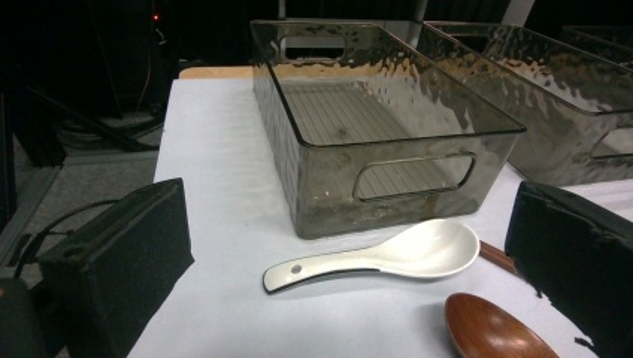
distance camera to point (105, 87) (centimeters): 118
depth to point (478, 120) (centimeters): 25
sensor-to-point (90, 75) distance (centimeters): 115
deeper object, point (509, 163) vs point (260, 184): point (509, 163)
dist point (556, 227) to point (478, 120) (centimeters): 21
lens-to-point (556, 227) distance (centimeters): 7
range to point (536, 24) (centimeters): 135
